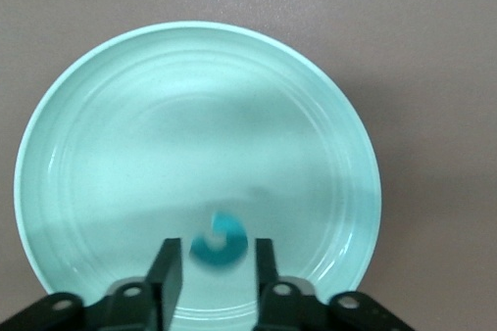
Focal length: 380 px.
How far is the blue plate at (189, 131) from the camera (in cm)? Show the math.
Actual span: about 19.4 cm
Edges: (36, 108), (369, 260)
Span in pixels = sqrt((369 - 36)^2 + (260 - 108)^2) = 366 px
Depth = focal length * actual span / span in pixels = 380 * 19.4 / 366 = 20.1 cm
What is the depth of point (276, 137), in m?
0.212
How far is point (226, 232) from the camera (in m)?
0.221
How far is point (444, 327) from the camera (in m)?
0.238
